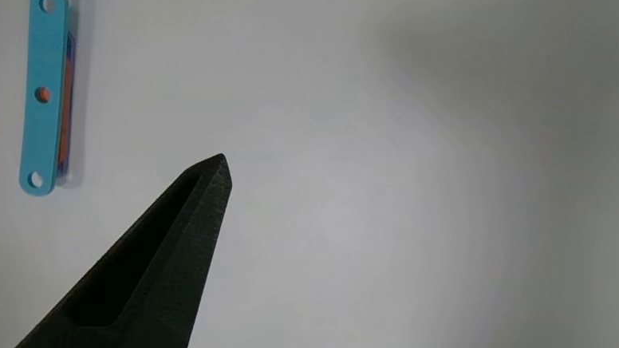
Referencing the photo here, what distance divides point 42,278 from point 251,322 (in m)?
0.137

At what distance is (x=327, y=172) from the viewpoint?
306mm

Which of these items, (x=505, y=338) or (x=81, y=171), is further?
(x=81, y=171)

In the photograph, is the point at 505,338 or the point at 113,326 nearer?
the point at 113,326

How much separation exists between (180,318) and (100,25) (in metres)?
0.262

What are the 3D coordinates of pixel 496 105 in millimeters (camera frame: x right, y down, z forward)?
(105, -38, 280)

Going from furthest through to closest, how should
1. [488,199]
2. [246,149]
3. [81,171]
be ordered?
[81,171], [246,149], [488,199]

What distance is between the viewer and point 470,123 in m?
0.285

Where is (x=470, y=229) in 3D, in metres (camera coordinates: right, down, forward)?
(0.094, 0.032, 0.293)

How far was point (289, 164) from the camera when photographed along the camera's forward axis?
310 millimetres

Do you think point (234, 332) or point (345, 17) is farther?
point (234, 332)

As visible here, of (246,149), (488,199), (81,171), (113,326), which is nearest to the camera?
(113,326)

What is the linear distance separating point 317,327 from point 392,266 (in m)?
0.061

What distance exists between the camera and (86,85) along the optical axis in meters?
0.329

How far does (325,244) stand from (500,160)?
0.114 meters

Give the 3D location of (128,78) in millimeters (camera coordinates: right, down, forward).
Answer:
(-103, -55, 322)

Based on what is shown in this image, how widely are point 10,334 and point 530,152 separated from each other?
35.0 centimetres

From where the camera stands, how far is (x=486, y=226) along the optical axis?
11.45 inches

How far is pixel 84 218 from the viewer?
343mm

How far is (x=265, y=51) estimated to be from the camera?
0.303 m

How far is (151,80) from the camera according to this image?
32.0 cm

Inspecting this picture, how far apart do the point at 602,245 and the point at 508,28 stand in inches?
5.34

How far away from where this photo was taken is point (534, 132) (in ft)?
0.912
